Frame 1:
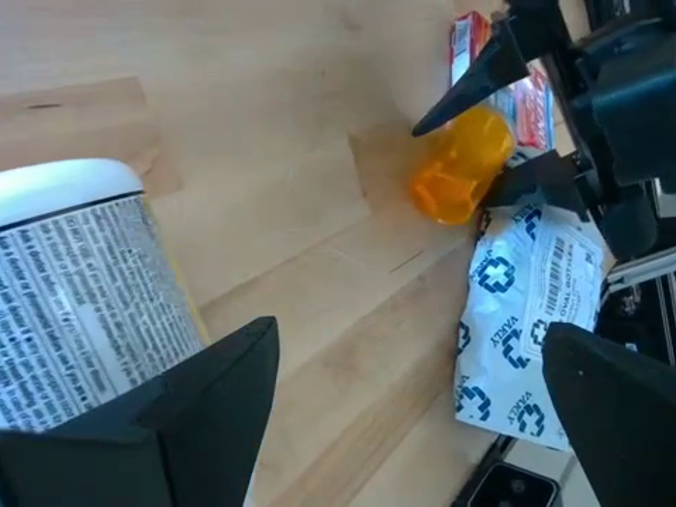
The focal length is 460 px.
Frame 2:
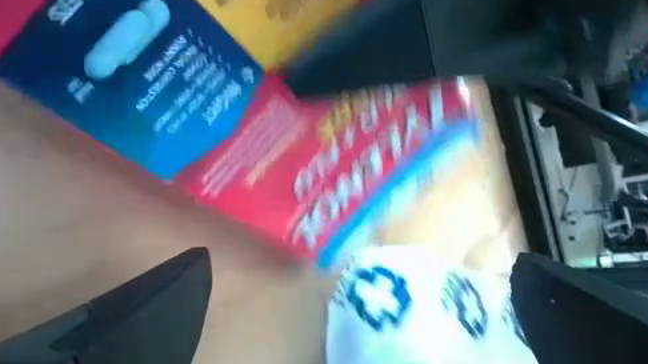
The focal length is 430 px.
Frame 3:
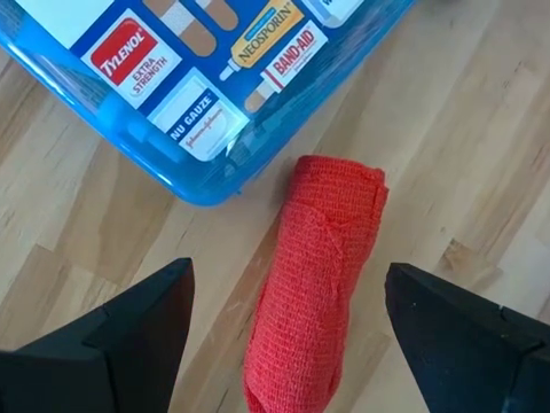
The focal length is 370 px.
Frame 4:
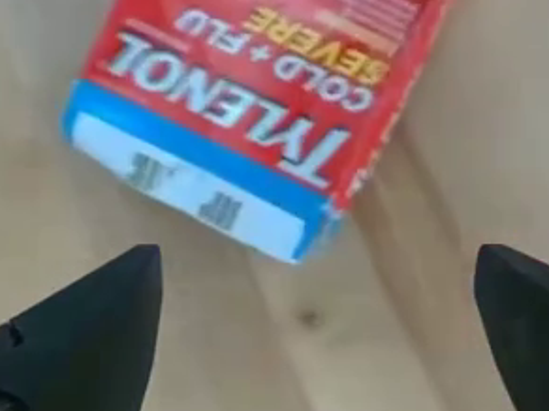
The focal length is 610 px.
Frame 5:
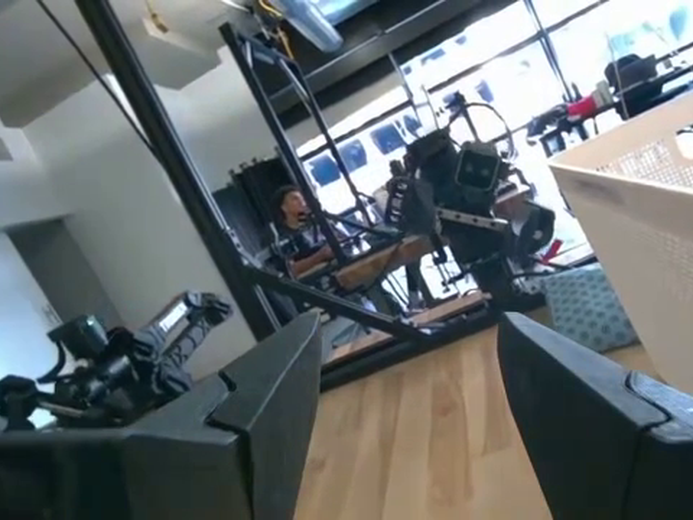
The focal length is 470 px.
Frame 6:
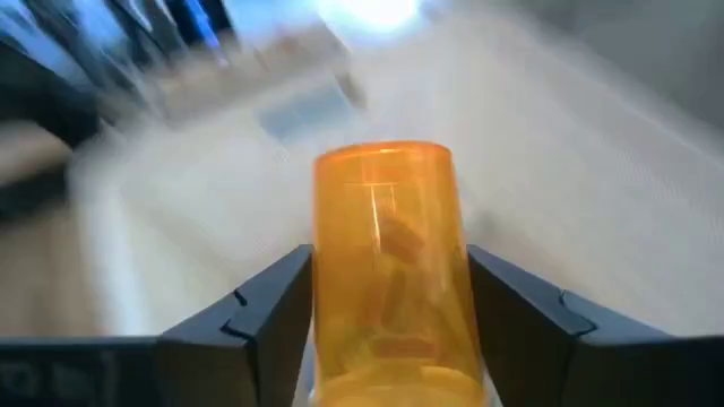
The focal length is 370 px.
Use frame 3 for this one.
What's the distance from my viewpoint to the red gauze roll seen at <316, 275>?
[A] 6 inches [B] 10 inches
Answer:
[A] 6 inches
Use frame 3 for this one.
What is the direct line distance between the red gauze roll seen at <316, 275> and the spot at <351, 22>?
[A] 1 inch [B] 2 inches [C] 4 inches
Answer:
[C] 4 inches
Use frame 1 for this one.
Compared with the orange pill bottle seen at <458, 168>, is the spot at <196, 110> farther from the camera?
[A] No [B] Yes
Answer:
[A] No
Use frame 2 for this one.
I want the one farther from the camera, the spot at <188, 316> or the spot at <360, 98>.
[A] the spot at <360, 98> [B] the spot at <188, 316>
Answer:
[A] the spot at <360, 98>
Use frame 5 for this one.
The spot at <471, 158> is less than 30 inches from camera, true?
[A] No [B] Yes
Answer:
[B] Yes
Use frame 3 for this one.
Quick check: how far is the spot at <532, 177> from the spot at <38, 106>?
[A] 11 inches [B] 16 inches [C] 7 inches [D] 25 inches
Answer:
[A] 11 inches
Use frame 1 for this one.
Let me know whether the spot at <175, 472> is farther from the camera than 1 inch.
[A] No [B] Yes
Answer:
[B] Yes
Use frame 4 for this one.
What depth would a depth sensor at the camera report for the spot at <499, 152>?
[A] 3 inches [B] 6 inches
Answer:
[B] 6 inches
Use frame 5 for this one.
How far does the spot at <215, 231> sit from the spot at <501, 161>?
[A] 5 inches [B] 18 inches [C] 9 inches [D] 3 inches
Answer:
[B] 18 inches
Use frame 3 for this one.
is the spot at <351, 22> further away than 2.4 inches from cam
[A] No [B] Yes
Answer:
[B] Yes
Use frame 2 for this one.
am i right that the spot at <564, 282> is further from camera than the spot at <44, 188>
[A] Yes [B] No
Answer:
[B] No
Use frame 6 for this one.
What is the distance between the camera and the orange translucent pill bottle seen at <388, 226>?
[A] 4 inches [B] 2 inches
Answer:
[A] 4 inches
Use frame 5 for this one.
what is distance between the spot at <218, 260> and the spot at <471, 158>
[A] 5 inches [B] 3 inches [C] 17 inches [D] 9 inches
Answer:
[C] 17 inches
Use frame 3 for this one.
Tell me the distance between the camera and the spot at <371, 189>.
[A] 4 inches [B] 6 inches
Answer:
[B] 6 inches
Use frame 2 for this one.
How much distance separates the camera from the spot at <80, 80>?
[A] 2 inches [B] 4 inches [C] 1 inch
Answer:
[B] 4 inches
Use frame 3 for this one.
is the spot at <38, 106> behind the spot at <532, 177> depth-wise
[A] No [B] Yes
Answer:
[A] No
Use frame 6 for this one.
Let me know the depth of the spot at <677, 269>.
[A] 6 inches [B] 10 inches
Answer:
[B] 10 inches
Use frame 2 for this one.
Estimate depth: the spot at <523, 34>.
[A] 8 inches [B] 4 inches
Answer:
[B] 4 inches
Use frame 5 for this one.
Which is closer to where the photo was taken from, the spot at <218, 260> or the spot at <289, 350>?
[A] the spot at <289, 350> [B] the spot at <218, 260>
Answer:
[A] the spot at <289, 350>
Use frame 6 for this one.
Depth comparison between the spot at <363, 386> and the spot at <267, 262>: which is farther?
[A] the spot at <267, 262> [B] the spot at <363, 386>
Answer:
[A] the spot at <267, 262>
